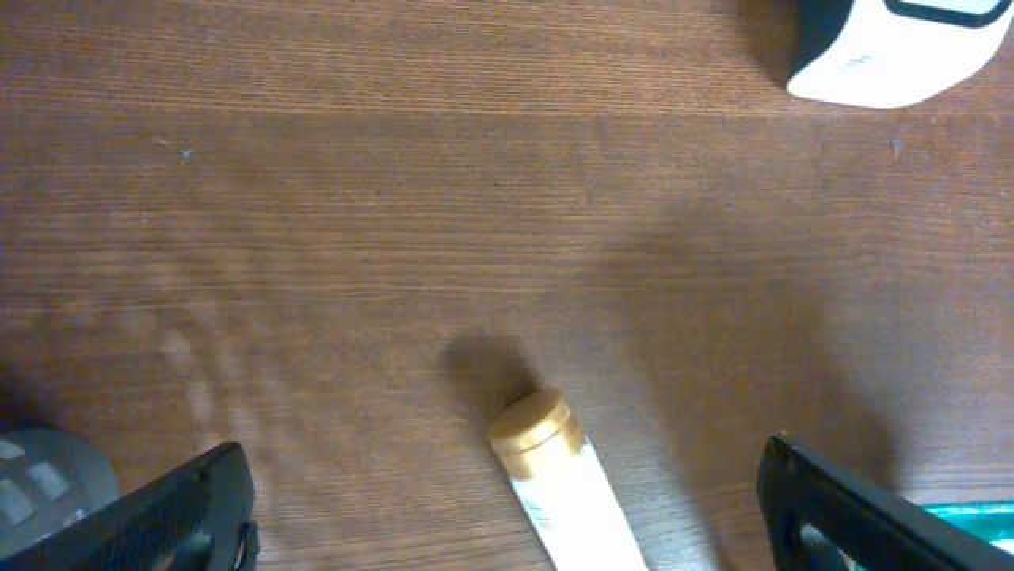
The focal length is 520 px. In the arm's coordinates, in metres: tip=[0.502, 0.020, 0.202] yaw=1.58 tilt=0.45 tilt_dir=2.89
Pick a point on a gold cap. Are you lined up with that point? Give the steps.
Gold cap: at (536, 433)
Spot straight below the gripper: (464, 337)
Offset right in the picture: about 0.035 m
Offset up in the picture: about -0.044 m
Picture right, in the arm's axes = (cos(yaw), sin(yaw)) = (cos(1.58), sin(1.58)) = (-0.009, 1.000)
Picture up, in the arm's axes = (-sin(yaw), cos(yaw)) = (-1.000, -0.009)
Move = offset right * picture right + offset up * picture up = 0.035 * (-0.009, 1.000) + (-0.044) * (-1.000, -0.009) = (0.044, 0.035) m
New position = tip + move = (0.502, 0.020) + (0.044, 0.035) = (0.546, 0.055) m
Distance to move = sqrt(0.044^2 + 0.035^2) = 0.056 m
Lined up (within 0.02 m)? 0.056 >= 0.02, so no
